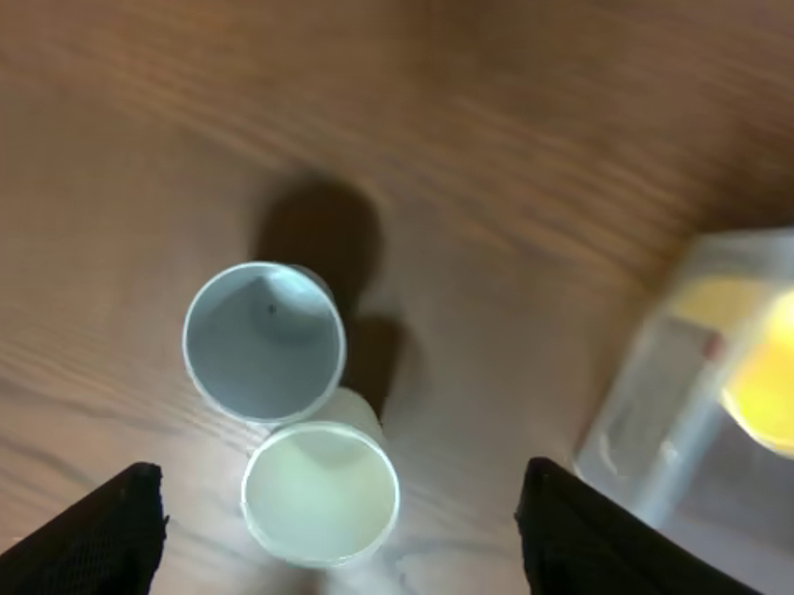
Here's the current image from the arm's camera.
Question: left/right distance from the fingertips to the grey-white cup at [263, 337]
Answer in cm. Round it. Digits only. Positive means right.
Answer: -4

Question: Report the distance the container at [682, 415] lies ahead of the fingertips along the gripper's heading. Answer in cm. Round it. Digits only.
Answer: 11

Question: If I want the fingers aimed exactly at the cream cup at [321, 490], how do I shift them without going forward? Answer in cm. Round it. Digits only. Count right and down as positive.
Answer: [+0, +16]

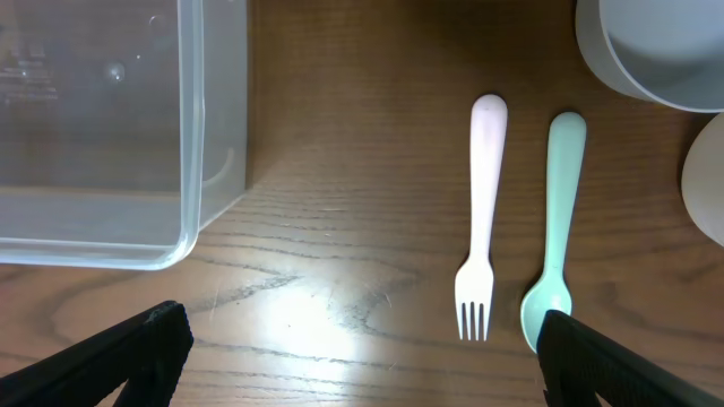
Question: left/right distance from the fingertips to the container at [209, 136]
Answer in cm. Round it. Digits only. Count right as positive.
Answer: -10

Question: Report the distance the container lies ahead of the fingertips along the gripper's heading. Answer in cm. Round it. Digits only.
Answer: 16

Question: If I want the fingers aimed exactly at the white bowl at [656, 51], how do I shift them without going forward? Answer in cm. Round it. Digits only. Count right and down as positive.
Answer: [+18, -6]

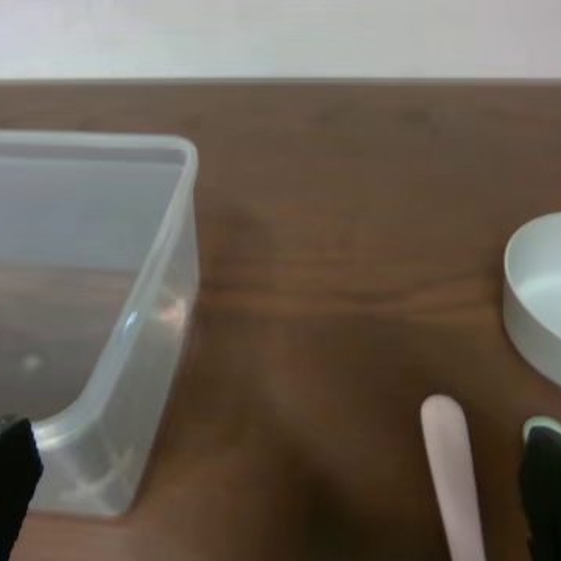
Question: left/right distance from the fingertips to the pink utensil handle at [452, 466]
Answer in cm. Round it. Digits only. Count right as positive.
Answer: +9

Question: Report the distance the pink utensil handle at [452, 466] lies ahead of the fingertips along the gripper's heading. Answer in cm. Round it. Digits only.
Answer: 11

